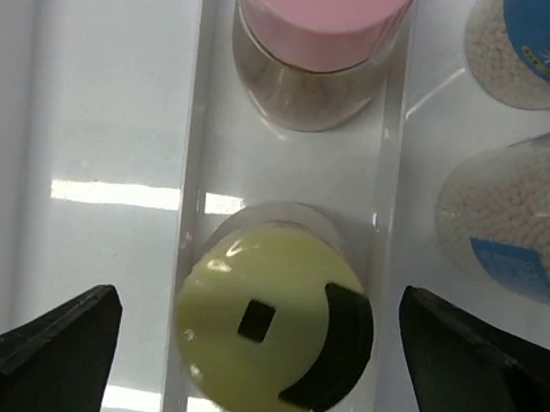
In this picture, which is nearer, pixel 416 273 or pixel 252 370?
pixel 252 370

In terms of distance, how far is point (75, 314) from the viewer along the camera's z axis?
117 millimetres

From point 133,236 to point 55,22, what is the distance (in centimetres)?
10.0

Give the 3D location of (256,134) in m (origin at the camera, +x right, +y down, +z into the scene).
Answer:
(-0.008, -0.031, 0.227)

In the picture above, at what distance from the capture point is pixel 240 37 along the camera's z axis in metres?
0.182

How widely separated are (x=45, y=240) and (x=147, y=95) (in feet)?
0.260

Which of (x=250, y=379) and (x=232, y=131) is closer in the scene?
(x=250, y=379)

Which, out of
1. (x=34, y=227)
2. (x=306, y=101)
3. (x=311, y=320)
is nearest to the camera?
(x=311, y=320)

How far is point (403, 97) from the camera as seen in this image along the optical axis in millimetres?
219

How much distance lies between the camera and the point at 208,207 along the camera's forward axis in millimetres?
226

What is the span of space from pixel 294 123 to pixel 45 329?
0.139 metres

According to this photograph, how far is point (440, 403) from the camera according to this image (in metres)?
0.114

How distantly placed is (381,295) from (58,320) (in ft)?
0.484

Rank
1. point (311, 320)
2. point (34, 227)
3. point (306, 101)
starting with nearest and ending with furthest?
point (311, 320) → point (306, 101) → point (34, 227)

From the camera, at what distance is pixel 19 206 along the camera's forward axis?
22.6cm

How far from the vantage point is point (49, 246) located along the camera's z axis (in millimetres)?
226

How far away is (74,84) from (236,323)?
0.155 m

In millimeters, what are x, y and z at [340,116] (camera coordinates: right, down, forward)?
(26, -36, 209)

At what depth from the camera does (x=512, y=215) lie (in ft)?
0.507

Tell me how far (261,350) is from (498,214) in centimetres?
9.0

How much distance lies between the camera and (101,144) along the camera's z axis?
226 millimetres

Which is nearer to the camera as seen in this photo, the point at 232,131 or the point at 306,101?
the point at 306,101

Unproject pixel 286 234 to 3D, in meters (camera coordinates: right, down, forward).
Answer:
(0.003, 0.007, 0.124)
